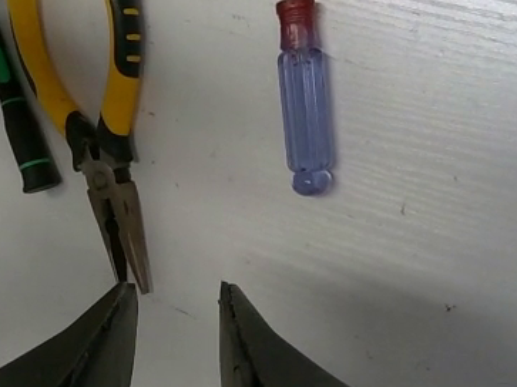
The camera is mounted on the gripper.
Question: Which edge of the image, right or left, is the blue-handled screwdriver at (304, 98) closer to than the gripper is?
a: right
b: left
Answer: a

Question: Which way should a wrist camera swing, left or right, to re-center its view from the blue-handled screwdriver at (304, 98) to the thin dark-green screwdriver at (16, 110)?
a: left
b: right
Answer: a

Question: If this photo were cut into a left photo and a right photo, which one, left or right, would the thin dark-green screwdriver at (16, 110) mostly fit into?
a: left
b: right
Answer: a

